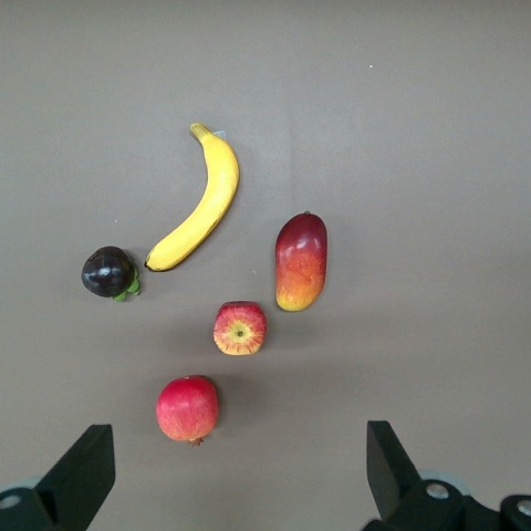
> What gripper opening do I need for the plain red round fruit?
Roughly 2.9 inches
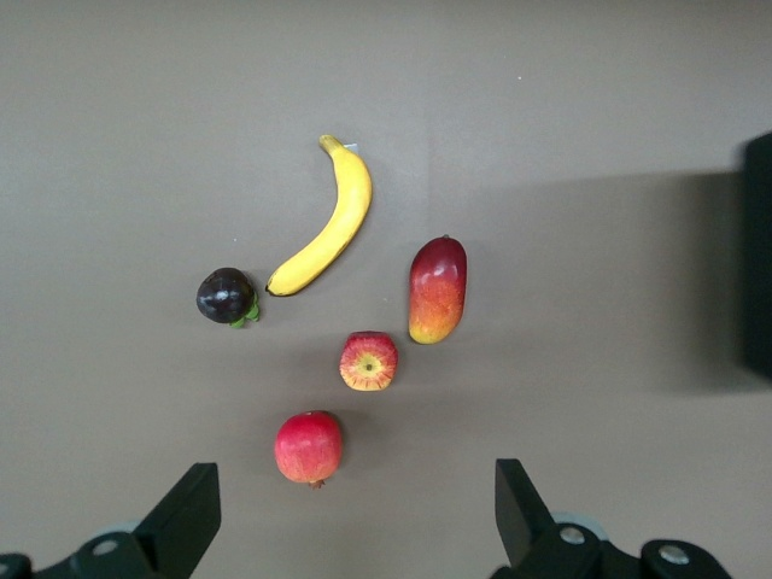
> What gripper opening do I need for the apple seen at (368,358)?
Roughly 2.4 inches
